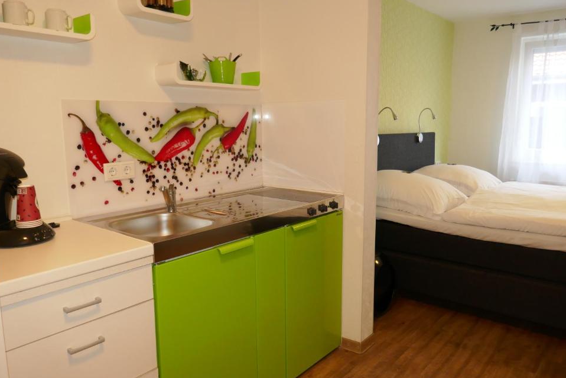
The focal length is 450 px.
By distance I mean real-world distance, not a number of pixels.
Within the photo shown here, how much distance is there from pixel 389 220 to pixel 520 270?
906 mm

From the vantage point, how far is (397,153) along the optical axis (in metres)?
4.05

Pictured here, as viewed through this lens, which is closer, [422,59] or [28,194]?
[28,194]

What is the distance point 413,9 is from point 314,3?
222cm

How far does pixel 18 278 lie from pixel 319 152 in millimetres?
1739

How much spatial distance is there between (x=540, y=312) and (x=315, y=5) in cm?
224

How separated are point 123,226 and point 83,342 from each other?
0.68m

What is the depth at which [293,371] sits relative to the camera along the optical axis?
2.31 meters

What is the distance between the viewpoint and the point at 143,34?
216 centimetres

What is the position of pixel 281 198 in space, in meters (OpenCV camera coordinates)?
(-0.01, 0.05, 2.54)

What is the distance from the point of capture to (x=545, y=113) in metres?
4.62

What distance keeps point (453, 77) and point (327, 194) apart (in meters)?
3.54

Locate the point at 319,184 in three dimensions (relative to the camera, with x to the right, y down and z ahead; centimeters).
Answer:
(22, -2, 264)

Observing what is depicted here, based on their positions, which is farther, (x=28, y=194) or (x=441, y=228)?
(x=441, y=228)

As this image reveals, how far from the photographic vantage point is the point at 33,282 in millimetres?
1252

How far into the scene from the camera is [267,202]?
2.41m

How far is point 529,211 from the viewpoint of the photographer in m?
2.97

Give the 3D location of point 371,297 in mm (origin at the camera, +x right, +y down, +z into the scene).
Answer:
(532, 650, 2656)

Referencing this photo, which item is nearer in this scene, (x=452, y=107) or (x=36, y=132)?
(x=36, y=132)

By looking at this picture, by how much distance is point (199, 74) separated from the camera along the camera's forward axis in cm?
243

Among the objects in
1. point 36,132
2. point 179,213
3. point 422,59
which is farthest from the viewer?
point 422,59

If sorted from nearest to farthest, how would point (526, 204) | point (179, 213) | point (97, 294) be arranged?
1. point (97, 294)
2. point (179, 213)
3. point (526, 204)

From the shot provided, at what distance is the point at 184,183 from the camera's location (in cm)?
241
